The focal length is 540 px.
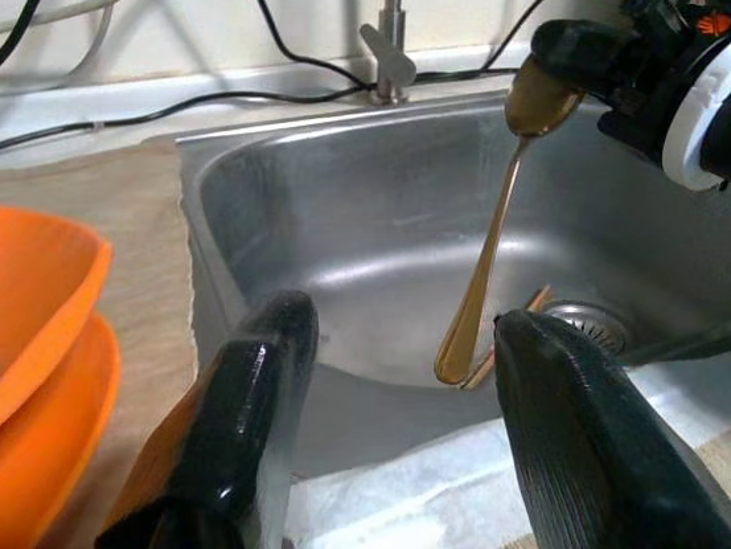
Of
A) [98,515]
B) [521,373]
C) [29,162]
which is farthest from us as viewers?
[29,162]

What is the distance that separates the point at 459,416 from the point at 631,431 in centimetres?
14.1

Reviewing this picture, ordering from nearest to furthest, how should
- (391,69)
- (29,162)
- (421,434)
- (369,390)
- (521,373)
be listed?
(521,373), (421,434), (369,390), (29,162), (391,69)

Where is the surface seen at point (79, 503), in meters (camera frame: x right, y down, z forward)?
(-0.089, 0.072, 0.165)

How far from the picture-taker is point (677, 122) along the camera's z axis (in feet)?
0.721

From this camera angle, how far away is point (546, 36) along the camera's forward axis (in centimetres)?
27.3

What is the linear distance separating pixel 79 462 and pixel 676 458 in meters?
0.164

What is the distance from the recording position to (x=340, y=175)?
548 mm

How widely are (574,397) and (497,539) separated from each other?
0.343 feet

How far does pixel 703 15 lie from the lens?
55.6 cm

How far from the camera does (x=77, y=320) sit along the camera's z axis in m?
0.153

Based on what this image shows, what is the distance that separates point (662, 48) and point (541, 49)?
0.064 metres

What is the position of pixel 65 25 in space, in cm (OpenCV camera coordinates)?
(-26.8, -22.2, 47.2)

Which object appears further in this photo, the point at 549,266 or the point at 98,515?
the point at 549,266

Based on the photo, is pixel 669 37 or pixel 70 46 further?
pixel 70 46

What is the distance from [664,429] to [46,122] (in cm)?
56.5

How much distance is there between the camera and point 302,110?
22.30 inches

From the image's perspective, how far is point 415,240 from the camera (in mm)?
632

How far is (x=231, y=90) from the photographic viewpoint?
559 millimetres

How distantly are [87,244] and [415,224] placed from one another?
455mm

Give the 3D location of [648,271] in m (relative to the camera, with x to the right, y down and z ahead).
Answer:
(0.310, -0.003, 0.589)

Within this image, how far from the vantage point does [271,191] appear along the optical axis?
509mm
